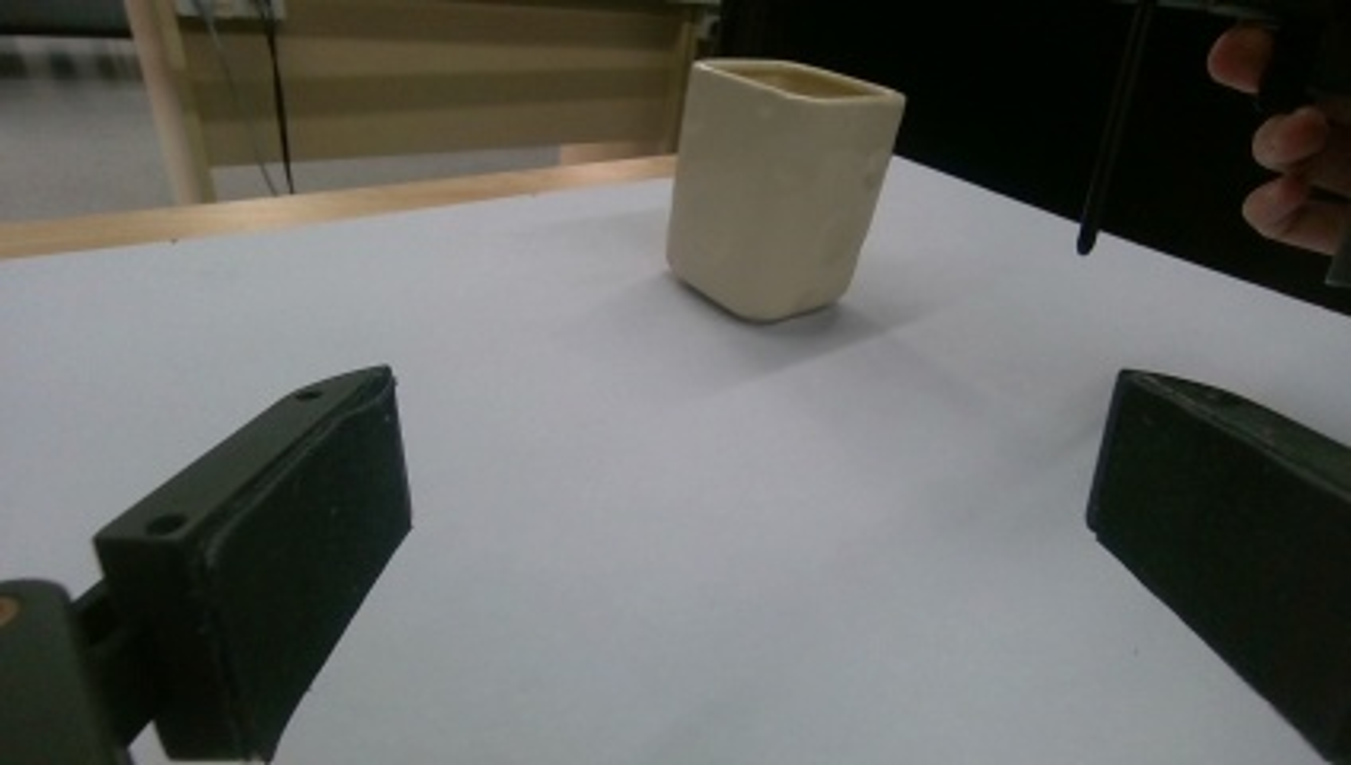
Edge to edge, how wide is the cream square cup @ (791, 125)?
~0.10 metres
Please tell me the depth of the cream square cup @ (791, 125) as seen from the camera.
~0.28 metres
